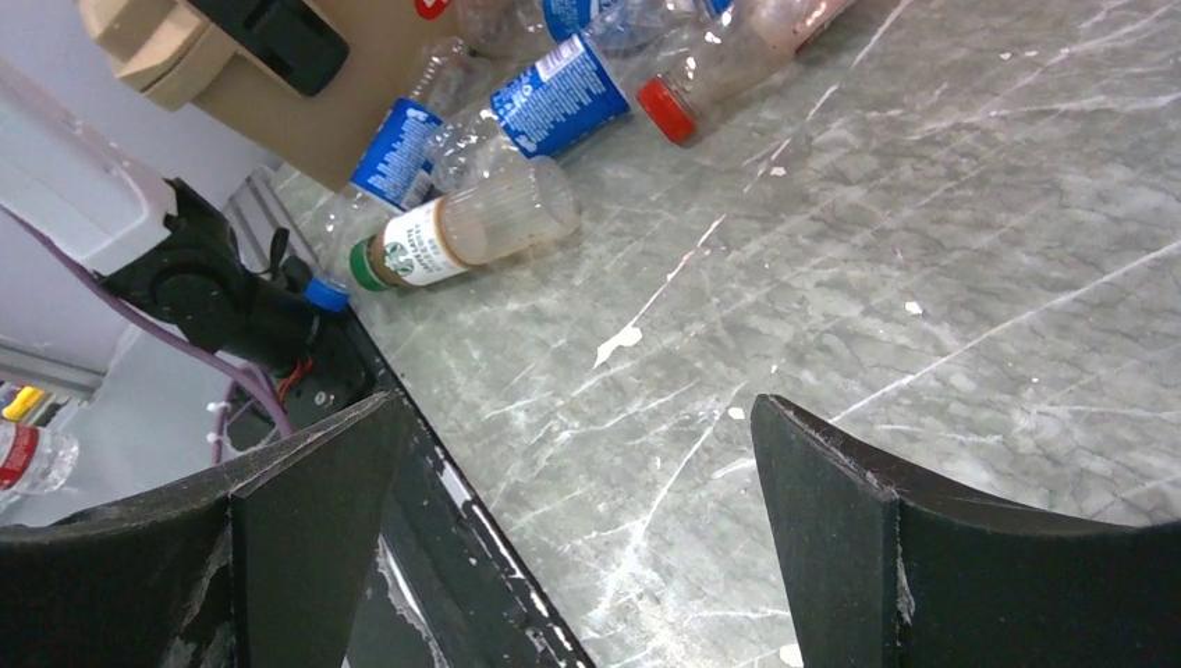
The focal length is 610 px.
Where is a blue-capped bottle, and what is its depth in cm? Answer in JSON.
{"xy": [571, 91], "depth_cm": 38.4}
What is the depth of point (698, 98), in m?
0.362
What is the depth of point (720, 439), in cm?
29.6
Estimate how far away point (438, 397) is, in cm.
40.2
